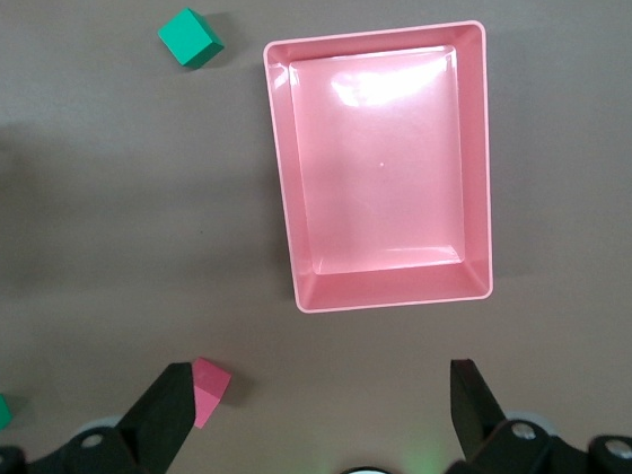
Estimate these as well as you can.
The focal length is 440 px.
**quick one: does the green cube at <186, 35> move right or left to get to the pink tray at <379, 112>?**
right

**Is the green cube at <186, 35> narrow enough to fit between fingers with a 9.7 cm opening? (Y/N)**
Y

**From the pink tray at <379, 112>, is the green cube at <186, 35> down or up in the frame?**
up

